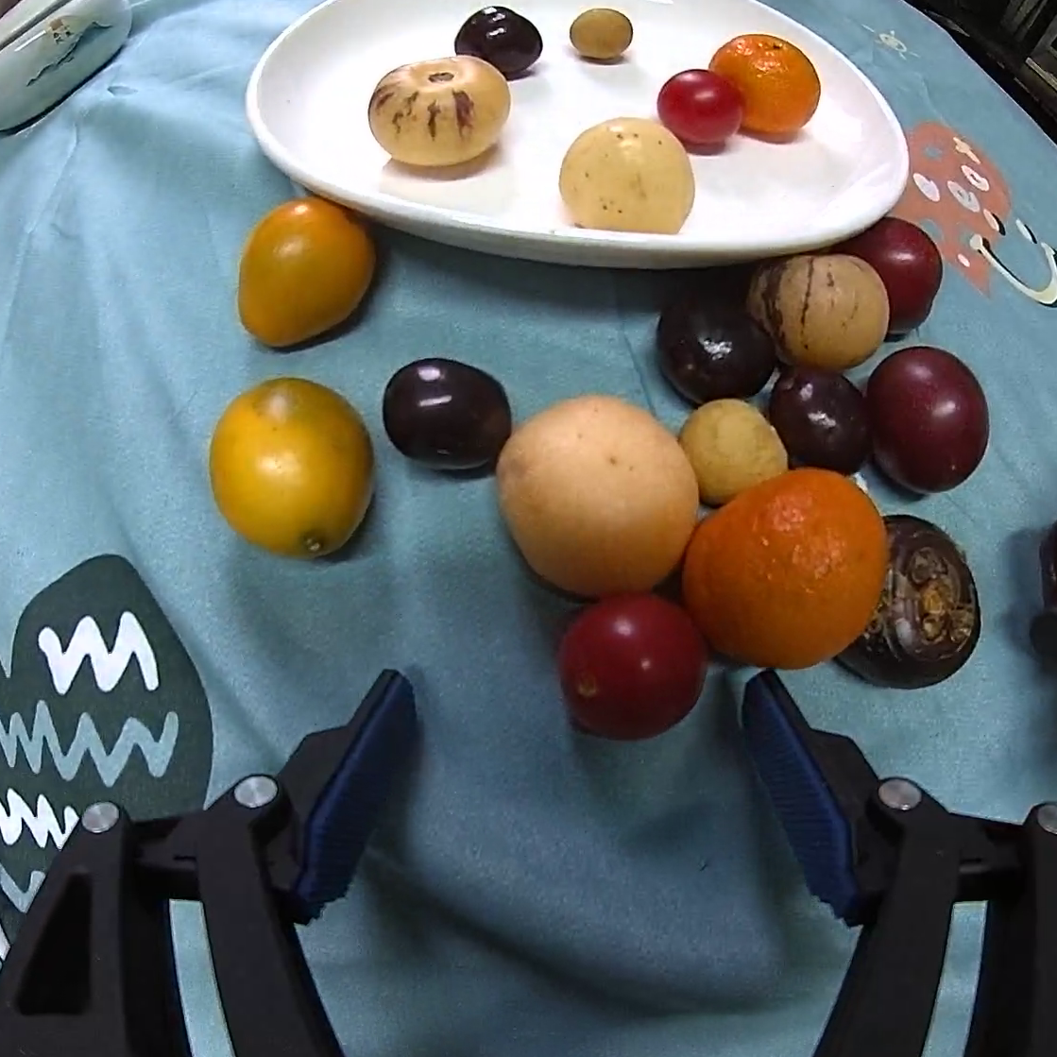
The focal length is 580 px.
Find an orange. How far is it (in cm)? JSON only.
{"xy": [784, 571], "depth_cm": 10.0}
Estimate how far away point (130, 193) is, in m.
0.156
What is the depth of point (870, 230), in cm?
14.7
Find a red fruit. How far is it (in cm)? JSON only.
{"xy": [632, 657], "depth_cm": 10.7}
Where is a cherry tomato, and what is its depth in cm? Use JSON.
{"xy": [700, 107], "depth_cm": 16.0}
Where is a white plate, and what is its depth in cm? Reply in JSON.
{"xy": [810, 193], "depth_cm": 17.7}
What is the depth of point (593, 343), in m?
0.157
